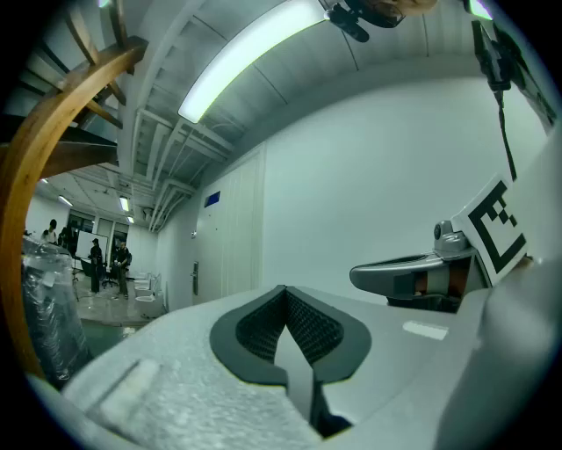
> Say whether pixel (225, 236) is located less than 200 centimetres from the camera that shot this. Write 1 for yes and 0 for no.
1
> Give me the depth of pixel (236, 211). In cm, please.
96.2
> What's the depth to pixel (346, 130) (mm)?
597
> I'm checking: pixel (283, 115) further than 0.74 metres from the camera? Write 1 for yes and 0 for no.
1
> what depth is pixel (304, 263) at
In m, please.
0.585
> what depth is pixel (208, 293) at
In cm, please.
96.7
